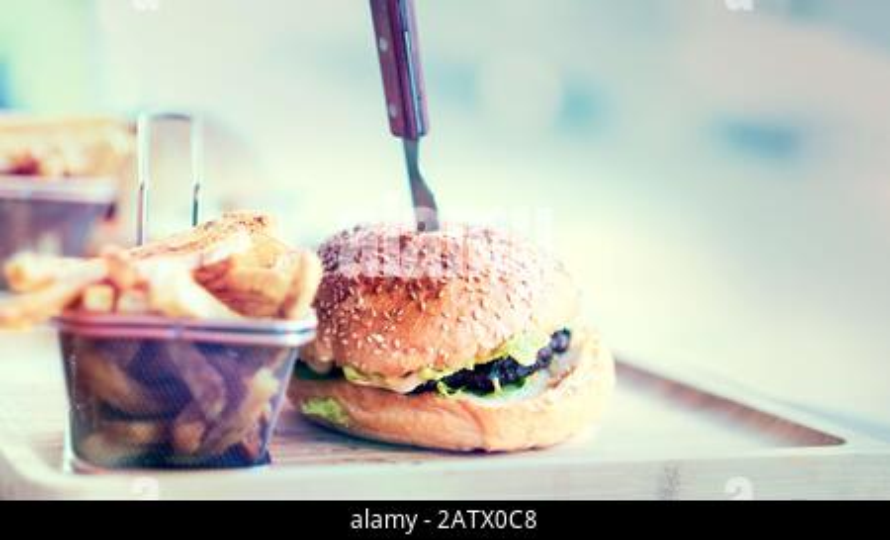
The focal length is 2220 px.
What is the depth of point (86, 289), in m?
0.69
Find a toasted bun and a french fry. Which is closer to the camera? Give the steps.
Toasted bun: pixel (475, 414), depth ≈ 82.4 cm
French fry: pixel (252, 277), depth ≈ 71.4 cm
Compare the depths: 71.4 < 82.4
Closer to the camera: french fry
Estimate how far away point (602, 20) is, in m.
0.87
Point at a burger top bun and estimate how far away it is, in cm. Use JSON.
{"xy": [434, 297], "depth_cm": 83.5}
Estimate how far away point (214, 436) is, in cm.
73.0
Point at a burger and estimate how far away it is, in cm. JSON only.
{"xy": [451, 341], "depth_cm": 82.9}
